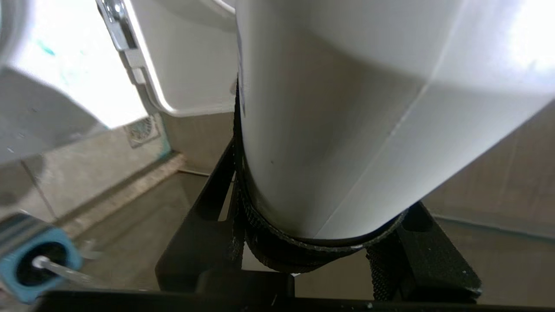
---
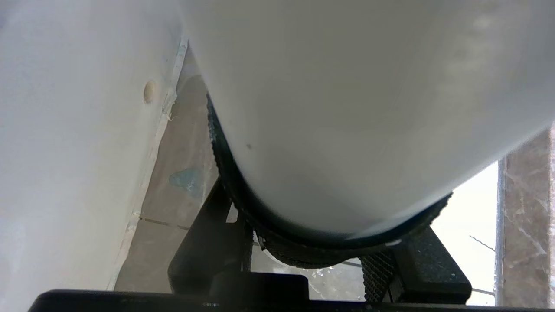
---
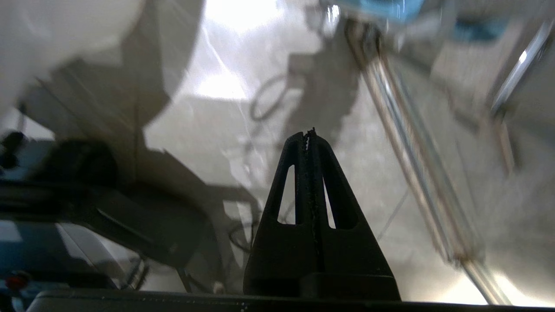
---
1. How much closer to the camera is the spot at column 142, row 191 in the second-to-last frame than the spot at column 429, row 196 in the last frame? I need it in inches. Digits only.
12.3
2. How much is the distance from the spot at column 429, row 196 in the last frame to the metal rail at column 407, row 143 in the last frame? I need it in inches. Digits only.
4.8
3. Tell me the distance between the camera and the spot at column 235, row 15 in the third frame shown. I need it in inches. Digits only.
17.8
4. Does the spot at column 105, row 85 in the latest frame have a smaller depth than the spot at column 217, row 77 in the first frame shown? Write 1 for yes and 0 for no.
0
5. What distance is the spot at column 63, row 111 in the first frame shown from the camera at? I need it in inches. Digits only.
11.8
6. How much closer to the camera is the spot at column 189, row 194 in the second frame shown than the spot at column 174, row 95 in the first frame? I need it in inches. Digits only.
4.7
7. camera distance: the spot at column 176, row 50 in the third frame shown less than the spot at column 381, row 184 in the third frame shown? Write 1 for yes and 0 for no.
1
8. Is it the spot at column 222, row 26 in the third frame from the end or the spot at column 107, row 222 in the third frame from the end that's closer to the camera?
spot at column 222, row 26 in the third frame from the end
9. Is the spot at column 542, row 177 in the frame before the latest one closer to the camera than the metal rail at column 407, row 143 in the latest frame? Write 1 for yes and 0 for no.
1
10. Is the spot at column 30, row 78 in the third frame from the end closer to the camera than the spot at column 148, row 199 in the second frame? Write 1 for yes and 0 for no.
0
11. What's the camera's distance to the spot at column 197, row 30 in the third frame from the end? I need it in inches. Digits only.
11.7
